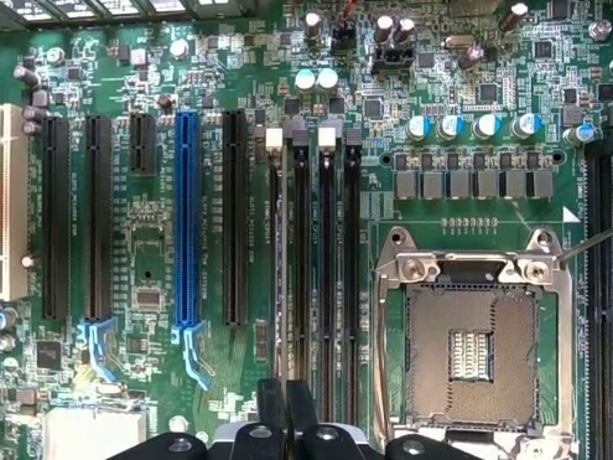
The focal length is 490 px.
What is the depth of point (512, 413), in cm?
19.3
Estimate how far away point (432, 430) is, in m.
0.197
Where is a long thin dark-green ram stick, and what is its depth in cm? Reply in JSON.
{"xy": [278, 279], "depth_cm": 20.5}
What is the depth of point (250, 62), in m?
0.212
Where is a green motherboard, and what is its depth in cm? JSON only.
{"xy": [146, 267], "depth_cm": 21.8}
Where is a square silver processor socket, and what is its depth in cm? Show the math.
Position in the image: (469, 353)
Opposite edges: (471, 285), (471, 424)
Size in the image = 424 − 285 = 139 px
Actual size ≈ 5.6 cm
Distance = focal length × actual size / size in the image = 490 × 5.6 / 139 = 19.7 cm
